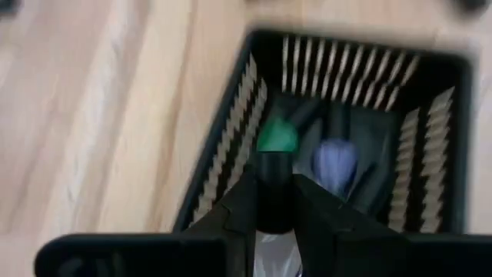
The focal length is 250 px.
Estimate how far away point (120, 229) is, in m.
0.17
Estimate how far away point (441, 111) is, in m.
0.13
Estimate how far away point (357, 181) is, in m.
0.15
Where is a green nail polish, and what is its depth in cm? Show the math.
Position in the image: (277, 138)
Endpoints: (259, 134), (297, 134)
Size in pixels = 297 - 259 = 38 px
Real size ≈ 2.6 cm
Distance = focal length · real size / size in pixels = 250 · 2.6 / 38 = 17.1 cm
